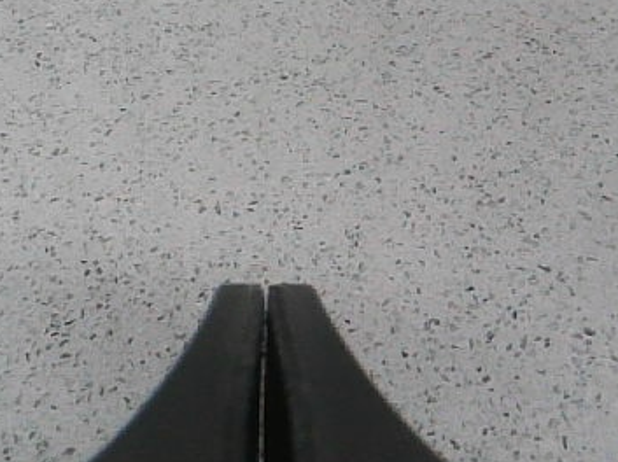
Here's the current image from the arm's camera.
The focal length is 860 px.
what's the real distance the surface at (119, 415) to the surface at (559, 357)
128mm
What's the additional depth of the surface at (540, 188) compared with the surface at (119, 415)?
52mm
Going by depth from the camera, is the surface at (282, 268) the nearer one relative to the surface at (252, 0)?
yes
